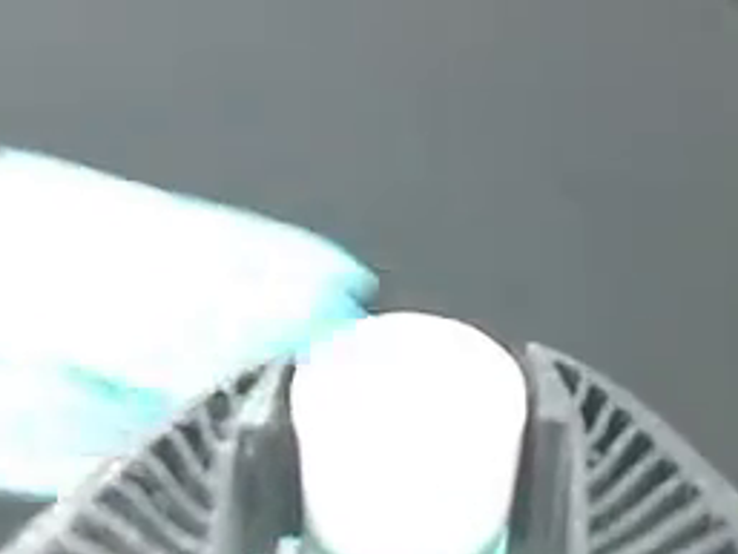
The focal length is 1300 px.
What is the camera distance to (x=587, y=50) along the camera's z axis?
0.466 meters

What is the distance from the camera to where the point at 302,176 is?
435 mm

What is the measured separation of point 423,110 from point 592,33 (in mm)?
74

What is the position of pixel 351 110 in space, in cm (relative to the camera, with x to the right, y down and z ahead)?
(-0.6, -5.8, 45.2)

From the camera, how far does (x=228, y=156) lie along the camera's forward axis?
0.441 metres

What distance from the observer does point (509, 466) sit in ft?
0.402

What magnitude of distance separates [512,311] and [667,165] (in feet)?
0.267

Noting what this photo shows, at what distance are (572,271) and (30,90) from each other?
20.0 centimetres

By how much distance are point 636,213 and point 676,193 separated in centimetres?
1.7

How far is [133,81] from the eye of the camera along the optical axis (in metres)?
0.462

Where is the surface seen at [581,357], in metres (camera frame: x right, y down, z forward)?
(0.064, 0.024, 0.391)

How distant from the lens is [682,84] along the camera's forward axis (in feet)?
1.492

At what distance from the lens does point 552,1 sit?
481mm

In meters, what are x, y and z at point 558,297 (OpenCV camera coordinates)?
(0.059, 0.006, 0.404)

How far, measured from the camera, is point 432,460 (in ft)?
0.394

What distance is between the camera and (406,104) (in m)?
0.453
